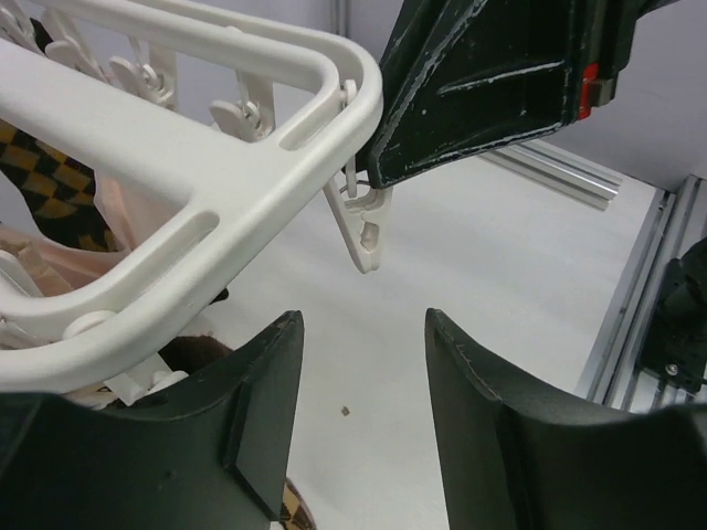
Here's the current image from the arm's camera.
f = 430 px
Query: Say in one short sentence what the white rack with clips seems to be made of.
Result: It seems to be made of white plastic.
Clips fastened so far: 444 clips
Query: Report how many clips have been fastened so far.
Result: 444 clips
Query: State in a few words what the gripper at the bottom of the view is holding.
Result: Nothing, its jaws are empty.
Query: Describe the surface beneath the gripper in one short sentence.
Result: It is a plain, pale, flat surface with a small dark speck on it.
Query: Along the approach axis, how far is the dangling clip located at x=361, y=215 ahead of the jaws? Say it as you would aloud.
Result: Three centimetres
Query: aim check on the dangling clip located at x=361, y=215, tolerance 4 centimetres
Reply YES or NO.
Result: YES
